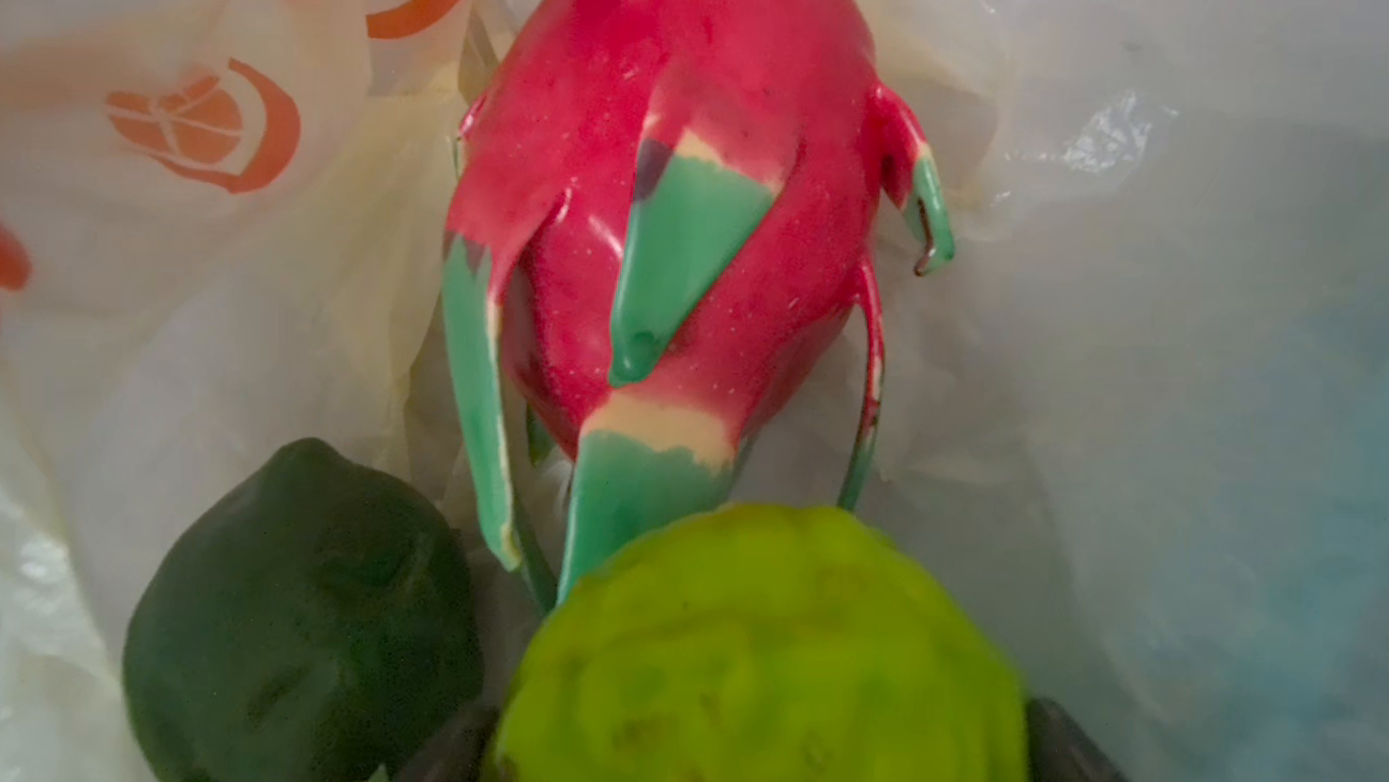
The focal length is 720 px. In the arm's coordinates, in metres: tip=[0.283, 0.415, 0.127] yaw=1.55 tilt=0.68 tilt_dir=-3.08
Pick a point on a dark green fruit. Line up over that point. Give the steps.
Dark green fruit: at (304, 637)
Going straight down, the gripper lands at: (750, 737)
Error right in the picture ≈ -0.093 m
Error up in the picture ≈ 0.003 m
Picture right, in the arm's axes = (cos(yaw), sin(yaw)) = (cos(1.55), sin(1.55)) = (0.021, 1.000)
Picture up, in the arm's axes = (-sin(yaw), cos(yaw)) = (-1.000, 0.021)
Move = error right · picture right + error up · picture up = -0.093 · (0.021, 1.000) + 0.003 · (-1.000, 0.021) = (-0.005, -0.093) m
Goal = tip + move = (0.283, 0.415) + (-0.005, -0.093) = (0.278, 0.322) m
Distance to move = √((-0.005)² + (-0.093)²) = 0.093 m
Lined up before the move (within 0.02 m)? 0.093 ≥ 0.02, so no
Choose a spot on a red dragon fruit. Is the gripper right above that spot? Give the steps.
Red dragon fruit: at (681, 137)
Going straight down, the gripper lands at: (750, 737)
Error right in the picture ≈ -0.012 m
Error up in the picture ≈ 0.083 m
Picture right, in the arm's axes = (cos(yaw), sin(yaw)) = (cos(1.55), sin(1.55)) = (0.021, 1.000)
Picture up, in the arm's axes = (-sin(yaw), cos(yaw)) = (-1.000, 0.021)
Move = error right · picture right + error up · picture up = -0.012 · (0.021, 1.000) + 0.083 · (-1.000, 0.021) = (-0.083, -0.010) m
Goal = tip + move = (0.283, 0.415) + (-0.083, -0.010) = (0.200, 0.405) m
Distance to move = √((-0.083)² + (-0.010)²) = 0.084 m
Lined up (within 0.02 m)? 0.084 ≥ 0.02, so no
